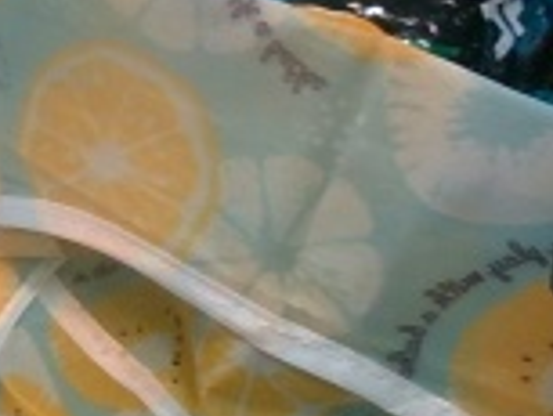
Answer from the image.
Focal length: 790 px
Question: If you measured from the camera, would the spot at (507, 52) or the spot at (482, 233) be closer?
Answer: the spot at (482, 233)

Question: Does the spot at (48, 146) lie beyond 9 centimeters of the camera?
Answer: yes

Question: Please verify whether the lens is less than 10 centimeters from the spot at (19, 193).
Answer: no

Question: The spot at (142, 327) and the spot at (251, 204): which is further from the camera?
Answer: the spot at (142, 327)

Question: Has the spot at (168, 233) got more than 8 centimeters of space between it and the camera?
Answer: yes

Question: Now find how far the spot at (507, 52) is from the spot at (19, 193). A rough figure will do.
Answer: about 14 centimeters

